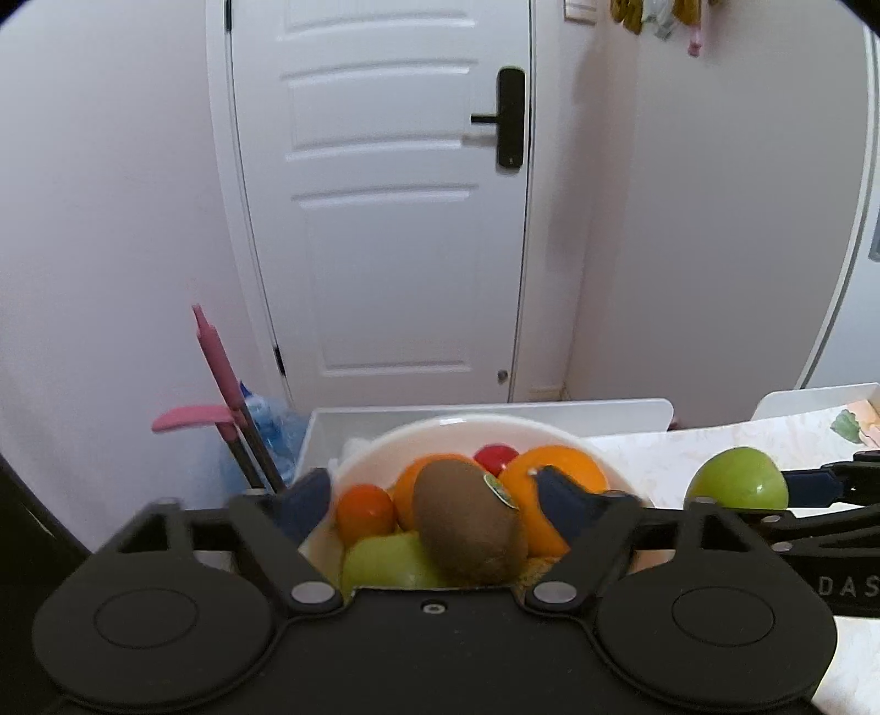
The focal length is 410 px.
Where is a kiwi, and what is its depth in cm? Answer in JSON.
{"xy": [468, 522], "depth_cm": 14.8}
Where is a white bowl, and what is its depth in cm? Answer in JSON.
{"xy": [395, 450], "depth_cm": 25.7}
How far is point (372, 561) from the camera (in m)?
0.167
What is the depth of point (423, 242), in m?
1.081
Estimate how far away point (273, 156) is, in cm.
90.6
